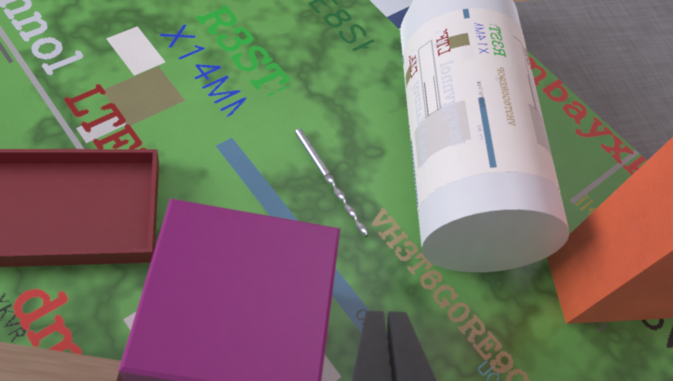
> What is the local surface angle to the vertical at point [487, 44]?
88 degrees
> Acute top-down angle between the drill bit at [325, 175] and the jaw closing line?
57 degrees
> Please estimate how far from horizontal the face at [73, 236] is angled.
0 degrees
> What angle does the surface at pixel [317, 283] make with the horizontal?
0 degrees
